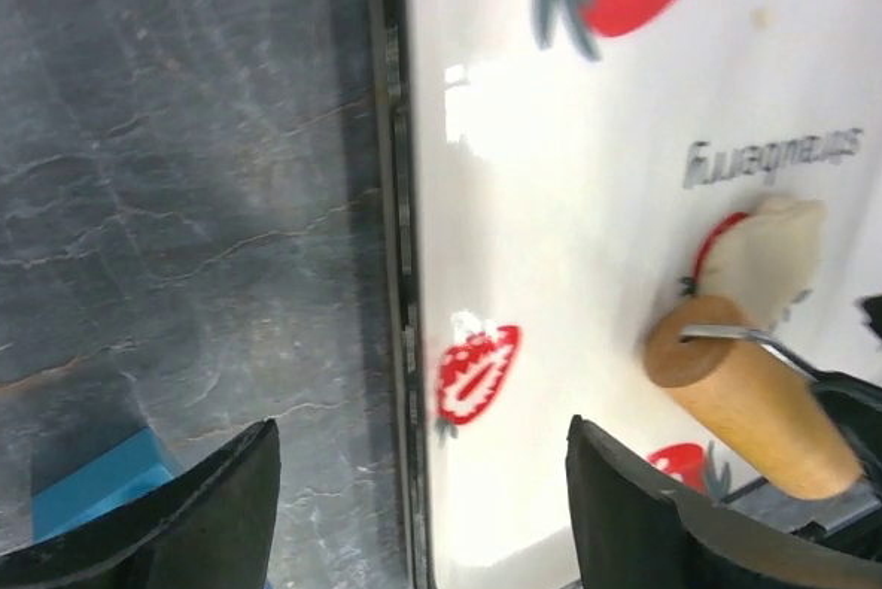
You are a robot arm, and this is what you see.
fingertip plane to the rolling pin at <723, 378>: 56 mm
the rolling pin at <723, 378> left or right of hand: right
